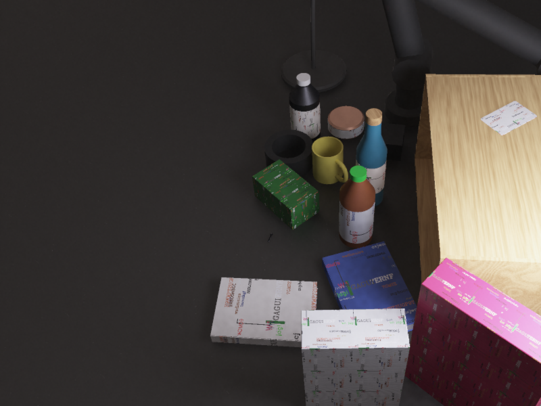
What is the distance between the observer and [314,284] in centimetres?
116.1

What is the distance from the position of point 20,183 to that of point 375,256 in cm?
83.0

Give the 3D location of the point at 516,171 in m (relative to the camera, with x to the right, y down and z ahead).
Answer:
(0.408, -0.052, 1.029)

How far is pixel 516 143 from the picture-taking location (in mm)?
1072

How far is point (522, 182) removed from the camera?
1012 mm

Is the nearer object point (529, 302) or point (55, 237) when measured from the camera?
point (529, 302)

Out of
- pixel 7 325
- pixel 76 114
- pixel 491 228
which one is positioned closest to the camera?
pixel 491 228

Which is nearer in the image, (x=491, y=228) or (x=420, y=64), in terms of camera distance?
(x=491, y=228)

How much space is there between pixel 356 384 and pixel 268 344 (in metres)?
0.209

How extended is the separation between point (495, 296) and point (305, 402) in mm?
382

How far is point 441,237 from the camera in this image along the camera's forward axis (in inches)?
37.42

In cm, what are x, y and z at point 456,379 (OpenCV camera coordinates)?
(27.9, 26.5, 93.2)

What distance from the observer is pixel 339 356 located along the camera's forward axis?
88.5 centimetres

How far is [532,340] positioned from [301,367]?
42.2 centimetres

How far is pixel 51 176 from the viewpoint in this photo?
56.75 inches

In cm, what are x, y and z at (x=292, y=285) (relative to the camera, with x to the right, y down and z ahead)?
(4.1, 15.5, 116.3)

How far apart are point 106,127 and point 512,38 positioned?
0.951m

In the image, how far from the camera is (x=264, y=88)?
5.229ft

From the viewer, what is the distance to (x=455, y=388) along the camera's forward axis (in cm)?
94.9

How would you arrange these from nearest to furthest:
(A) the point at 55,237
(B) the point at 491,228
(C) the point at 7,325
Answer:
(B) the point at 491,228
(C) the point at 7,325
(A) the point at 55,237

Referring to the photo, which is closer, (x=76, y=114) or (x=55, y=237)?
(x=55, y=237)

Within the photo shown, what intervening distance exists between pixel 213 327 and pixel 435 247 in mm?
458

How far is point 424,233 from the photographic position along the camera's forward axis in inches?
48.84
